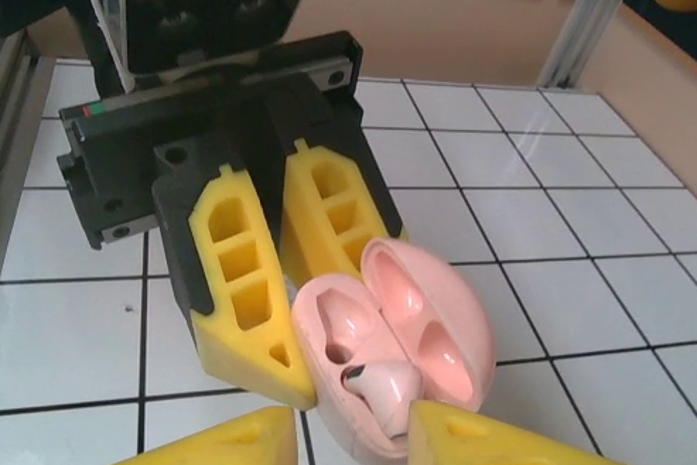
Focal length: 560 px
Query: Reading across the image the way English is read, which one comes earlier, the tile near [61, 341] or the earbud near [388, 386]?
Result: The tile.
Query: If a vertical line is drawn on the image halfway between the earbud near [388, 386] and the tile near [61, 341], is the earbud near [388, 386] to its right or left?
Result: Right.
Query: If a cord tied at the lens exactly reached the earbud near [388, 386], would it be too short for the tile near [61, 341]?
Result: Yes.
